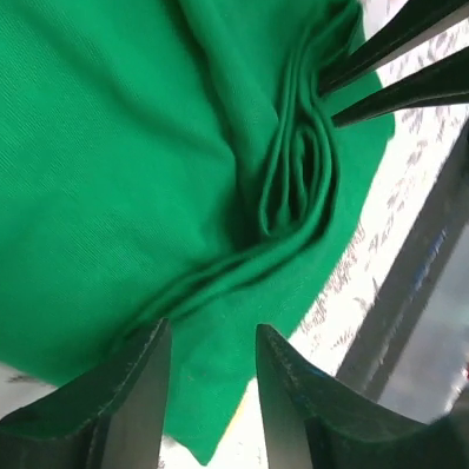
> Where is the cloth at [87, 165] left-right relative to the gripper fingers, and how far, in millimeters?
Left by 35 mm.
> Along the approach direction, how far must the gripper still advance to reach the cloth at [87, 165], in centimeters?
2.4 cm.
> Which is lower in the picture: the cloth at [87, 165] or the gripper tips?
The gripper tips.
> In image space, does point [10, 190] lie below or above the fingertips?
Above.
